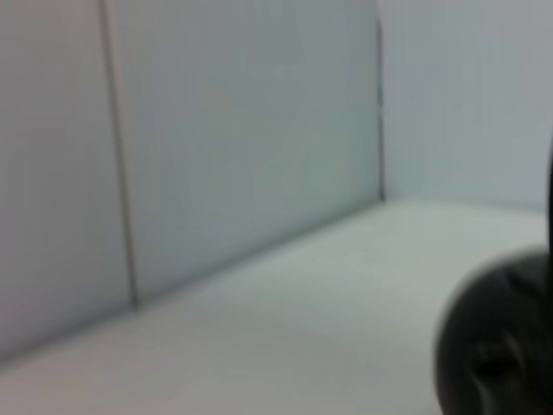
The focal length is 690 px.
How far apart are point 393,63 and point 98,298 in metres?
0.47

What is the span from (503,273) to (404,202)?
0.54m

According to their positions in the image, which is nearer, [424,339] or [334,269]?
[424,339]

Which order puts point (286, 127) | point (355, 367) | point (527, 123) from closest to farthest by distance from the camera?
point (355, 367) → point (286, 127) → point (527, 123)

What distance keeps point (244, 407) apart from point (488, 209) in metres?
0.48

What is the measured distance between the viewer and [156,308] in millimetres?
525

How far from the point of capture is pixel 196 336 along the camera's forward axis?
470 mm

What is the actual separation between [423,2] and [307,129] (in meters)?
0.22

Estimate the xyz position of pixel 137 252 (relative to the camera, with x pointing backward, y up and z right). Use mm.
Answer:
(-524, -34, -105)

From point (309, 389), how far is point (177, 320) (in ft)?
0.47

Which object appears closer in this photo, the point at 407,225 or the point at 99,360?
the point at 99,360

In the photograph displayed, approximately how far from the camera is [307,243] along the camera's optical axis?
0.68 metres

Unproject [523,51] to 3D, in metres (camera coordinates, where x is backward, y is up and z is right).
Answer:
(-0.731, 0.163, 0.259)

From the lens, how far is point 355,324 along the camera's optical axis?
476mm

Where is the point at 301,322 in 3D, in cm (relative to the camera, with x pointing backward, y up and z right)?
(-48.5, -8.0, 1.7)

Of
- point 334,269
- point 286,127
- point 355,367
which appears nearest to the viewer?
point 355,367

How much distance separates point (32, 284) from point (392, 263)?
297mm

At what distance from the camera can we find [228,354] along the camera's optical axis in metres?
0.44

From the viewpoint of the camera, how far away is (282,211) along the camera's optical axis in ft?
2.22

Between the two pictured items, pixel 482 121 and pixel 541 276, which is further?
pixel 482 121

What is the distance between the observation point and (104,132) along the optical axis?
48.7cm

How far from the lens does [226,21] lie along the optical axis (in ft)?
1.91

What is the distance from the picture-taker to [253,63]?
61.7 cm
